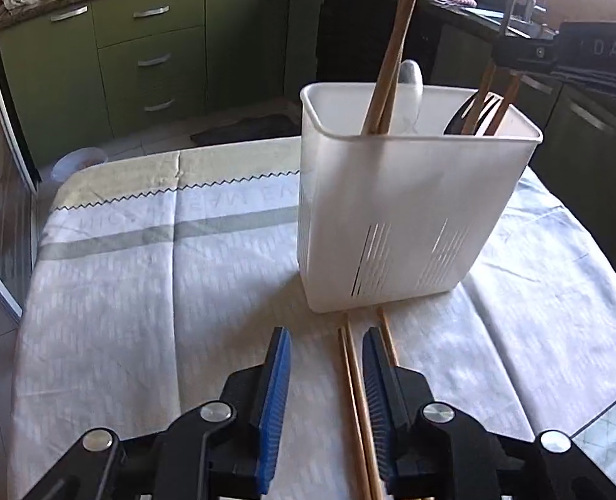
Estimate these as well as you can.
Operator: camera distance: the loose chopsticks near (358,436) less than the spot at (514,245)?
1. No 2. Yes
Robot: 2
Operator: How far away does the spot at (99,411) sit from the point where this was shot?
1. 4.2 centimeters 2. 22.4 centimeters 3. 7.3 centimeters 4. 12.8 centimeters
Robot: 2
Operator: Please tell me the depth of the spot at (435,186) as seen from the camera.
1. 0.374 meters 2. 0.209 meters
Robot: 2
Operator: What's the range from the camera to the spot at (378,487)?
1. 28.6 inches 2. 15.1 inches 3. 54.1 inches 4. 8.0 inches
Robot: 4
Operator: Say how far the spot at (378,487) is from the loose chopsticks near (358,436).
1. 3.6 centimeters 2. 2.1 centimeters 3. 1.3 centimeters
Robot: 1
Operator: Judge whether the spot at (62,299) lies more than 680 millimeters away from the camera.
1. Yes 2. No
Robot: 2
